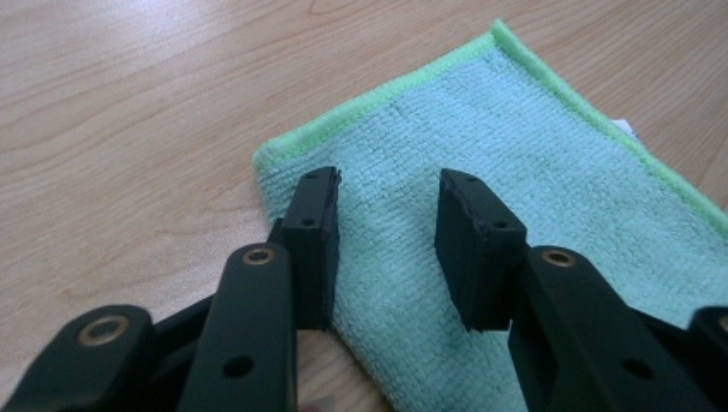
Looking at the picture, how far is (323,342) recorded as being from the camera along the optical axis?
0.096 metres

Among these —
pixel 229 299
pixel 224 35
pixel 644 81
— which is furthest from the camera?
pixel 644 81

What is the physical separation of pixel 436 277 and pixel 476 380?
0.085ft

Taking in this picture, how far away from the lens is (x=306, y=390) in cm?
9.3

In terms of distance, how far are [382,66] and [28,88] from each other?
118mm

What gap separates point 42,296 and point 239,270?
0.065 m

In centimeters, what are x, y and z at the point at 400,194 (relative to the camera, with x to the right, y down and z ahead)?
(1.1, -0.3, 10.6)

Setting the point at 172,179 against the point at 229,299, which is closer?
the point at 229,299

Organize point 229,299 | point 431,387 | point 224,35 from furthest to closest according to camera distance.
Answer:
point 224,35, point 431,387, point 229,299

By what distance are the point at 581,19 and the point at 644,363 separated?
0.179m

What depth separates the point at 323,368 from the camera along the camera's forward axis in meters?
0.096

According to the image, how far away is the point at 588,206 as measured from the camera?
0.115 meters

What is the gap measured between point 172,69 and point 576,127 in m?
0.144

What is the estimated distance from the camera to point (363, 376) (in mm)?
92

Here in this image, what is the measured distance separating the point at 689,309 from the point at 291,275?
11.0cm

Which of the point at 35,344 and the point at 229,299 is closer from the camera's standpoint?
the point at 229,299

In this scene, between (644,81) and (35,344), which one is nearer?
(35,344)

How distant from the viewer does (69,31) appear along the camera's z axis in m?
0.129

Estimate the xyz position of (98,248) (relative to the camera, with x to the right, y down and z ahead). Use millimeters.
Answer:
(-72, 12, 100)

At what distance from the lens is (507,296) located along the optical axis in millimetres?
75

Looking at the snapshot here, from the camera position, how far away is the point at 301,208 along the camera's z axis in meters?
0.081

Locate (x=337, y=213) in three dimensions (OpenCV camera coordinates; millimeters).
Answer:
(-7, 2, 102)

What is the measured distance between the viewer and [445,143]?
119 millimetres
